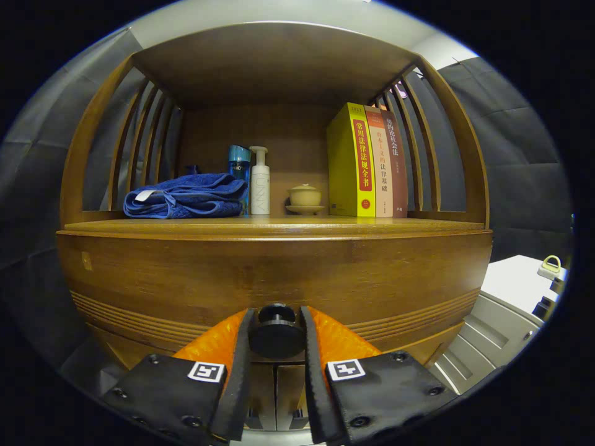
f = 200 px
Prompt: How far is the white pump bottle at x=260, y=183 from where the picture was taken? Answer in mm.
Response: 461 mm

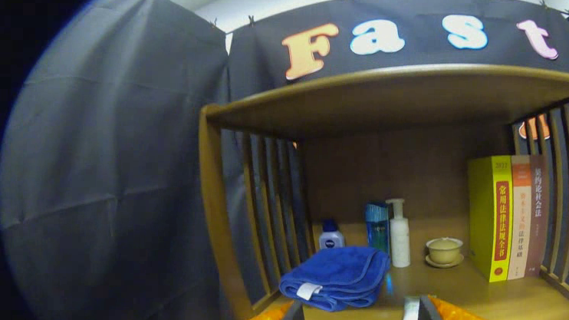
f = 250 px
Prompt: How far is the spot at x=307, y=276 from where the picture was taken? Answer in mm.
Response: 406 mm

